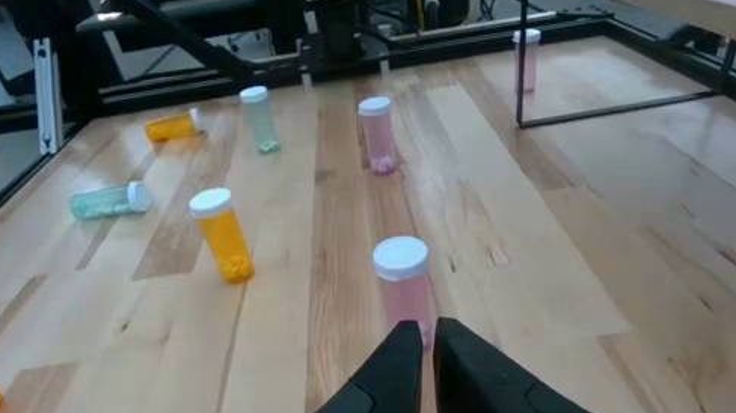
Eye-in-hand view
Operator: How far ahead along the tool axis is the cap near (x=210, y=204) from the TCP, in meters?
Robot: 0.195
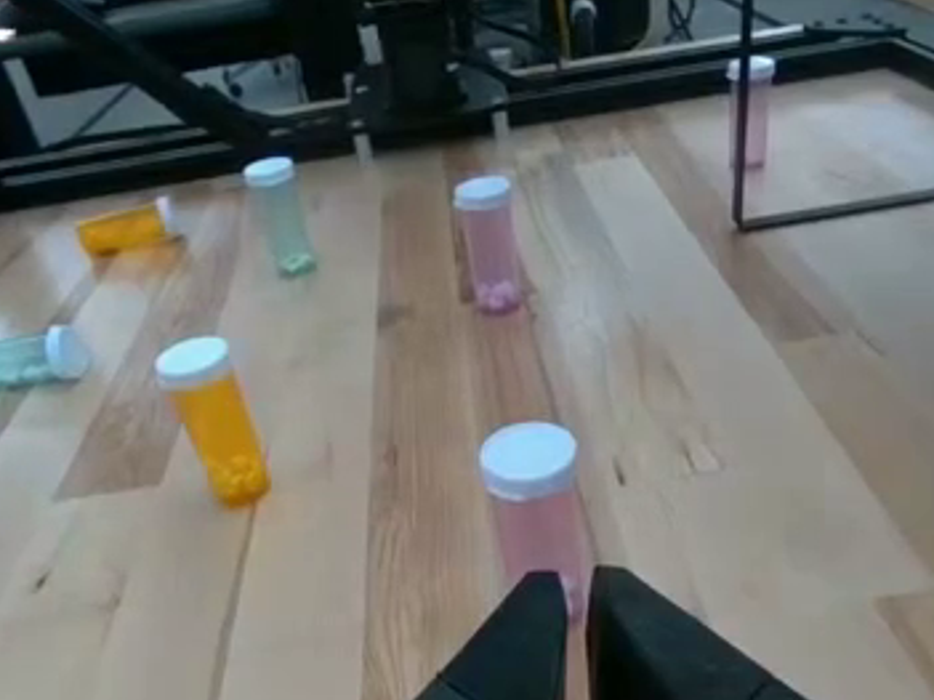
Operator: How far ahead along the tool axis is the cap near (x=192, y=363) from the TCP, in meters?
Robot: 0.197
